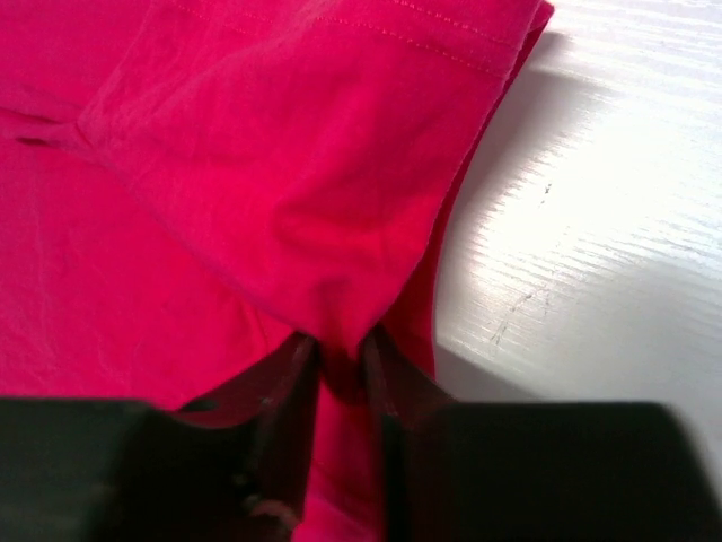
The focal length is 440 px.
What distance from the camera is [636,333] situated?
124 mm

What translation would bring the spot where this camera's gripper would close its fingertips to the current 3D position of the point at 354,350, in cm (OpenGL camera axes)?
(0.4, -0.5, 1.7)

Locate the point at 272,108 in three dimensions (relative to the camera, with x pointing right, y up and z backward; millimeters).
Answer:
(-28, 53, -137)

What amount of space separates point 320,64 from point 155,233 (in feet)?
0.438

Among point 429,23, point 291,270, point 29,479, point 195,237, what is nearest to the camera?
point 29,479

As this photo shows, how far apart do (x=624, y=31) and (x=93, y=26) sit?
0.255 meters

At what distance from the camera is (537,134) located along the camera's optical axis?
0.450 ft

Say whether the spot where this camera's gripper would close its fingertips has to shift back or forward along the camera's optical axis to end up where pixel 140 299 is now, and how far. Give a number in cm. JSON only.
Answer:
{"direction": "forward", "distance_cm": 7.0}

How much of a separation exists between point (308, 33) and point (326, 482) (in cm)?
14.5

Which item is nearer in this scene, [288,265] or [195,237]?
[288,265]

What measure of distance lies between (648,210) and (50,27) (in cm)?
31.9

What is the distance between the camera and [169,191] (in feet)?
0.570

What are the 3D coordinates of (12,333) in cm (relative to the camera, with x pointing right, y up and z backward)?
(-21.8, -3.5, -27.3)

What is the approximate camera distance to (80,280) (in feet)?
0.800

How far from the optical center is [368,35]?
4.33 inches

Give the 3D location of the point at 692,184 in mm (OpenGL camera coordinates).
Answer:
(90, 25, -118)

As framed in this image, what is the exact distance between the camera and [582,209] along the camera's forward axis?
0.131m

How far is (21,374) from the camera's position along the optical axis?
26.7cm

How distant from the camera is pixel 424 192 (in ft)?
0.403

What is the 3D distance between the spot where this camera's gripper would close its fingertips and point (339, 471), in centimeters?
5.1

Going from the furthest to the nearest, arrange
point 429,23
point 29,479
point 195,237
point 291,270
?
point 195,237
point 291,270
point 429,23
point 29,479

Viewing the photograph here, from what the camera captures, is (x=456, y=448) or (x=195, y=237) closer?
(x=456, y=448)

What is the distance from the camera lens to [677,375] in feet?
0.391

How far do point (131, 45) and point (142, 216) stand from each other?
8.1 cm

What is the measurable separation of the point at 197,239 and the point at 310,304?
2.38 inches

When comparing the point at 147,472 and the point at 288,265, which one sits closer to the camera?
the point at 147,472

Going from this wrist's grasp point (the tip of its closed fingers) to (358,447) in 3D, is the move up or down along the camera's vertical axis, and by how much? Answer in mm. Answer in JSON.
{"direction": "down", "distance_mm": 41}
